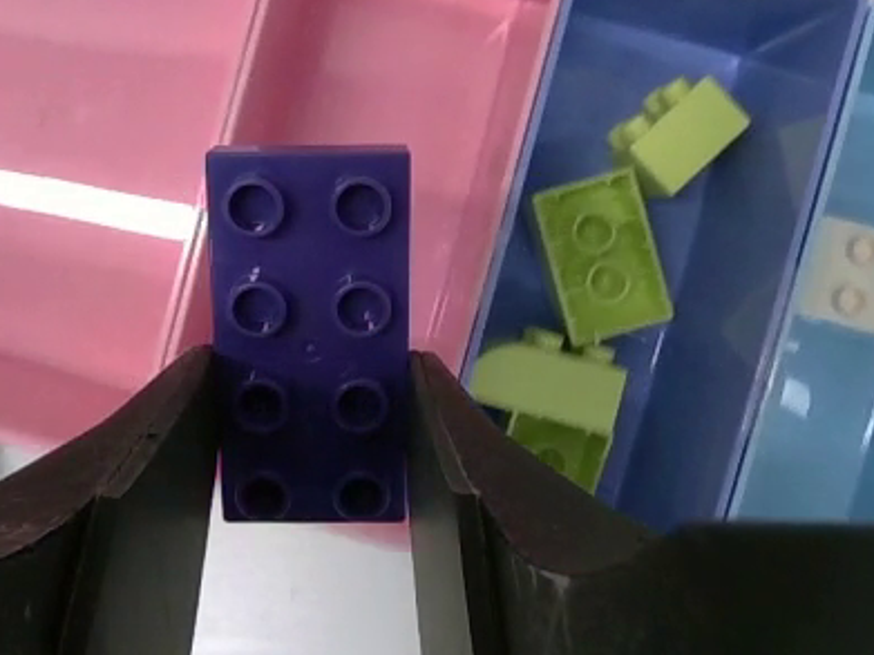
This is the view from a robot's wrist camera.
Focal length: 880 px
1. Find the depth of the dark purple-blue lego at (309, 222). In centimeters, please. Roughly is fine. Tell me briefly.
The distance from the camera to the dark purple-blue lego at (309, 222) is 14 centimetres.
2. Work out how long the dark purple-blue lego at (309, 222) is. In centimeters, please. Roughly is fine. Tell me briefly.
The object referred to as the dark purple-blue lego at (309, 222) is roughly 6 centimetres long.
3. Is the green lego at (687, 126) more than 8 centimetres in width? Write 1 for yes and 0 for no.
0
